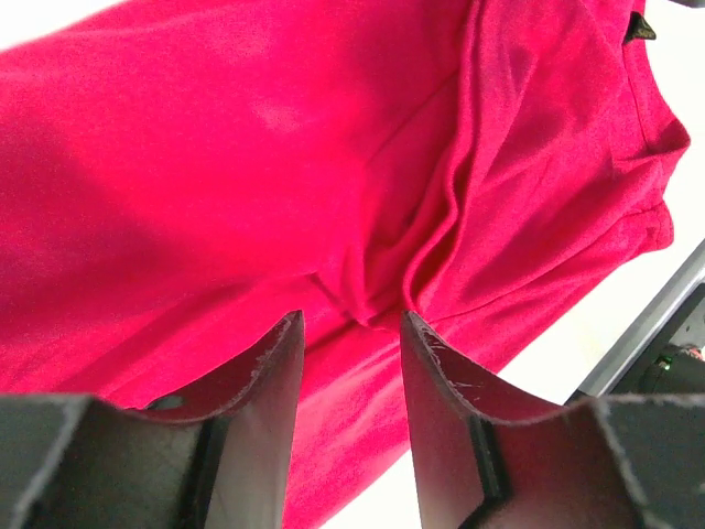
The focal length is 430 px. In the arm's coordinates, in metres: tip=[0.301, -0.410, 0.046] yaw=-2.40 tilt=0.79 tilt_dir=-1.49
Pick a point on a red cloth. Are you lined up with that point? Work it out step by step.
Red cloth: pixel (221, 165)
Where the gripper would land if lowered straight down: (316, 297)
Offset right in the picture ~ -0.033 m
Offset up in the picture ~ 0.052 m
Picture right, in the arm's axes = (cos(yaw), sin(yaw)) = (cos(-2.40), sin(-2.40)) = (-0.737, -0.675)
Picture up, in the arm's axes = (-sin(yaw), cos(yaw)) = (0.675, -0.737)
Move = offset right * picture right + offset up * picture up = -0.033 * (-0.737, -0.675) + 0.052 * (0.675, -0.737) = (0.059, -0.016) m
Target = tip + move = (0.301, -0.410) + (0.059, -0.016) = (0.360, -0.426) m
Distance to move = sqrt(0.059**2 + (-0.016)**2) = 0.061 m
Lined up (within 0.02 m)? 0.061 >= 0.02, so no
